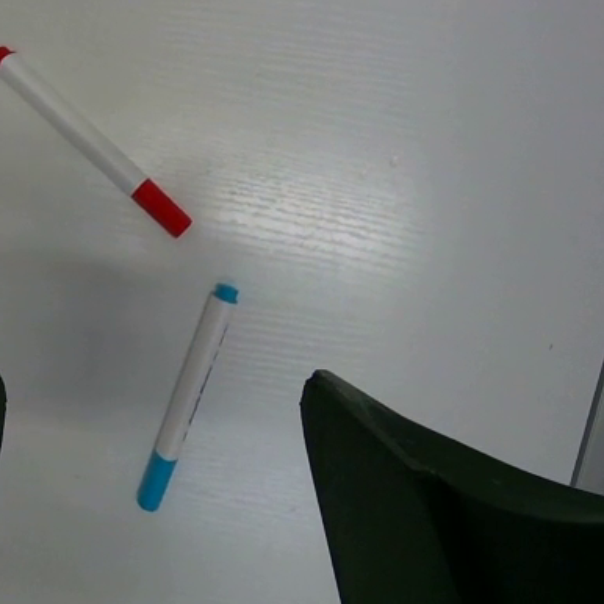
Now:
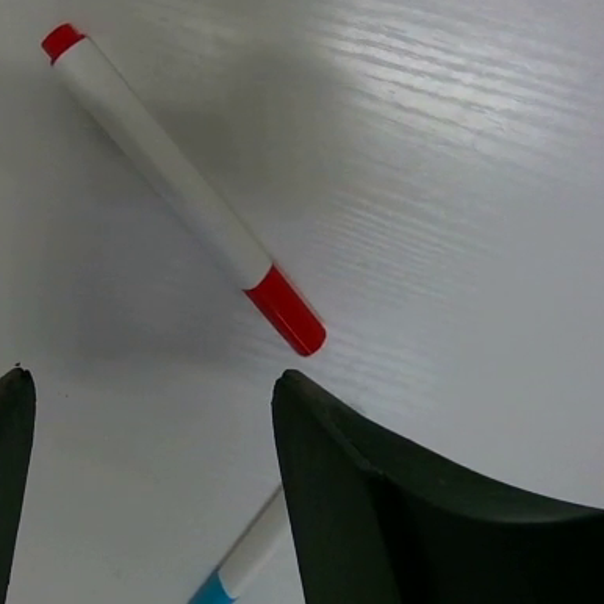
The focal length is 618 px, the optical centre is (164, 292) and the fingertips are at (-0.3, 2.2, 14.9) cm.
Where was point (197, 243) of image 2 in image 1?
[95, 170]
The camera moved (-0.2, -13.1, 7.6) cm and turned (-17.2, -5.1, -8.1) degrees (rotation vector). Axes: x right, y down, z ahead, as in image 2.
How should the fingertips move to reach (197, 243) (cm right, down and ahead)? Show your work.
Same point in image 1: (95, 170)
Lens distortion: small
Without the rotation = (95, 170) rotated by (17.2, 5.1, 8.1) degrees = (180, -46)
Parallax in y = -46 - 243 = -289 px
Pixels from centre = -46 - 292 = -338 px
Depth = (focal length × move down - pixels from centre × move ahead) / parallax = (618 × (-13.1) - (-338) × 7.6) / (-289) = (-8095.8 - (-2568.8)) / (-289) = -5527 / (-289) = 19.1 cm
Right of the camera = (x - centre x) × depth / focal length = (197 - 164) × 19.1 / 618 = 1.0 cm
Down from the camera = (y - centre y) × depth / focal length = (243 - 292) × 19.1 / 618 = -1.5 cm
From the fingertips = (right, down, depth) - fingertips = (1.0, -1.5, 19.1) - (-0.3, 2.2, 14.9) = (1.3, -3.7, 4.2) cm
Between the fingers? no
